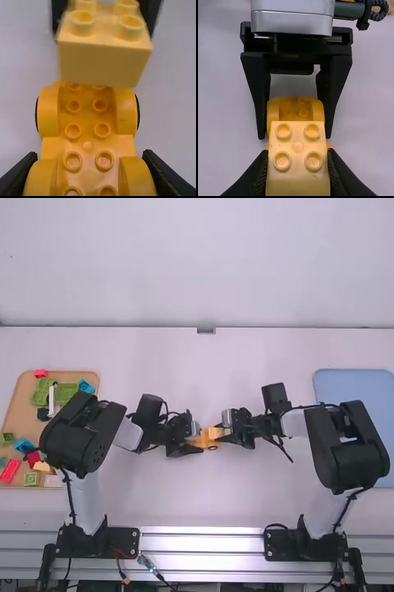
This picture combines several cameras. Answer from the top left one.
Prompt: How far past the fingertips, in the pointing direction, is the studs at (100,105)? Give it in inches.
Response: approximately 0.7 in

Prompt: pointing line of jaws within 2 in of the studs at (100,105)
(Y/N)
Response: Y

